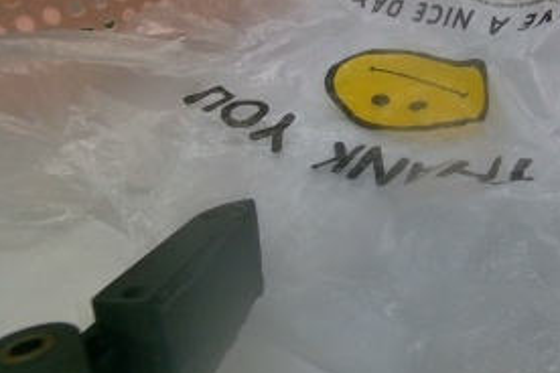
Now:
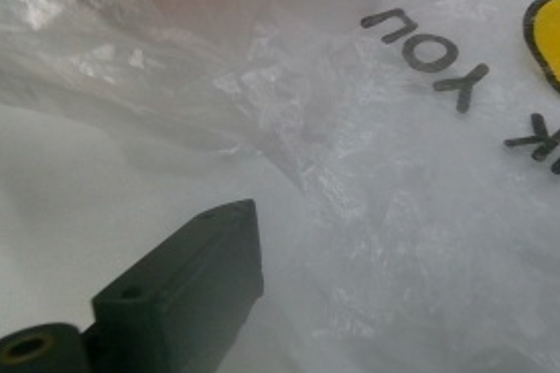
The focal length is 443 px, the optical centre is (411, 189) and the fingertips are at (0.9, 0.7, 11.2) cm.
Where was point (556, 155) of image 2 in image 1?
[351, 166]
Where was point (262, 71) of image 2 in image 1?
[81, 141]
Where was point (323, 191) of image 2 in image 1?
[147, 230]
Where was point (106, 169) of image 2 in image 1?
out of view
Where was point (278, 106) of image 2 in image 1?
[99, 168]
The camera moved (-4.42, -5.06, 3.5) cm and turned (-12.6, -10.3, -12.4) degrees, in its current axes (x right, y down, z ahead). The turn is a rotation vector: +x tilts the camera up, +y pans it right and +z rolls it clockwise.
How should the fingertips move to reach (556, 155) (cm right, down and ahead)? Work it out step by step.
Same point in image 1: (351, 166)
Lens distortion: small
With the camera's turn undone = (351, 166) rotated by (12.6, 10.3, 12.4) degrees = (447, 62)
Shift in x = 447 - 556 = -109 px
Pixels from centre = 447 - 411 = 36 px
Depth = (focal length · move right - pixels from centre · move ahead) / shift = (443 · (-4.42) - 36 · 3.5) / (-109) = (-1958.06 - 126) / (-109) = -2084.06 / (-109) = 19.1 cm
Right of the camera = (x - centre x) · depth / focal length = (556 - 411) · 19.1 / 443 = 6.3 cm
Down from the camera = (y - centre y) · depth / focal length = (155 - 189) · 19.1 / 443 = -1.5 cm
Offset = (right, down, depth) - fingertips = (6.3, -1.5, 19.1) - (0.9, 0.7, 11.2) = (5.4, -2.2, 7.9) cm
Is that point where the fingertips would close? no
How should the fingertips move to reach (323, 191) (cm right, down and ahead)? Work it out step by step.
Same point in image 1: (147, 230)
Lens distortion: small
With the camera's turn undone = (147, 230) rotated by (12.6, 10.3, 12.4) degrees = (250, 88)
Shift in y = 88 - 191 = -103 px
Pixels from centre = 88 - 189 = -101 px
Depth = (focal length · move down - pixels from centre · move ahead) / shift = (443 · (-5.06) - (-101) · 3.5) / (-103) = (-2241.58 - (-353.5)) / (-103) = -1888.08 / (-103) = 18.3 cm
Right of the camera = (x - centre x) · depth / focal length = (323 - 411) · 18.3 / 443 = -3.6 cm
Down from the camera = (y - centre y) · depth / focal length = (191 - 189) · 18.3 / 443 = 0.1 cm
Offset = (right, down, depth) - fingertips = (-3.6, 0.1, 18.3) - (0.9, 0.7, 11.2) = (-4.5, -0.6, 7.1) cm
Is that point where the fingertips would close? no
